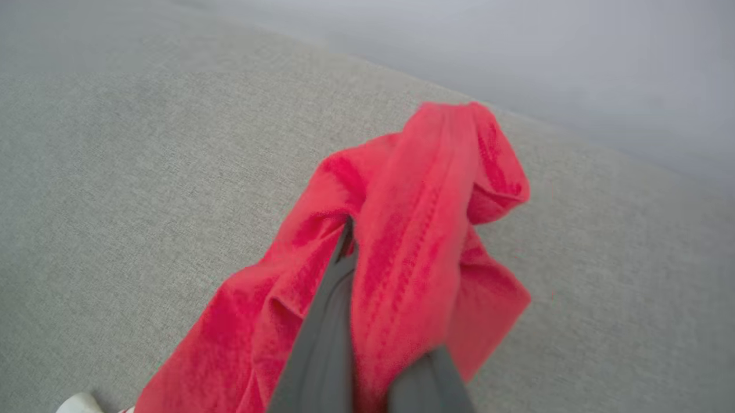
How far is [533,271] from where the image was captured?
0.613 feet

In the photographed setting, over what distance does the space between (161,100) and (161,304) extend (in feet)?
0.603

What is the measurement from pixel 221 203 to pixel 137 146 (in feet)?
0.337

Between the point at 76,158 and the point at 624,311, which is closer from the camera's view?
the point at 624,311

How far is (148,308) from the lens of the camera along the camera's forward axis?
187 mm

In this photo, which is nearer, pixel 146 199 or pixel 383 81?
pixel 146 199

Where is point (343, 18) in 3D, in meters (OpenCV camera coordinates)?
(-0.035, -0.274, 0.407)

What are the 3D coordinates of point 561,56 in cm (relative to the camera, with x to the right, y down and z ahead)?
(21.9, -17.0, 31.4)

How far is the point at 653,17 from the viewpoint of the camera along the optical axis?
24.2 centimetres

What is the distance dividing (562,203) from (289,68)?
260mm

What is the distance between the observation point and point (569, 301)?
180 mm

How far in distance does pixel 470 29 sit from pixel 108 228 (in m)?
0.417

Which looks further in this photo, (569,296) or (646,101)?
(646,101)

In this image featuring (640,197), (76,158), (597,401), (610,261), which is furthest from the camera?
(76,158)

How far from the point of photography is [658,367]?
0.165 metres

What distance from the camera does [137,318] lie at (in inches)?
7.30

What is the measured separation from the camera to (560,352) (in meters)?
0.169

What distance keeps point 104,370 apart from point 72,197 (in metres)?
0.142

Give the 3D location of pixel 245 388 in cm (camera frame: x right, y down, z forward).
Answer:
(-6.2, 9.2, 14.0)

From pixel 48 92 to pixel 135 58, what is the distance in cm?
9.7

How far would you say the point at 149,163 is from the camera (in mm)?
228

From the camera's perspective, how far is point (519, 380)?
6.49 inches

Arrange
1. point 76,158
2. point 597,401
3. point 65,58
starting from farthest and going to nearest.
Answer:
1. point 65,58
2. point 76,158
3. point 597,401
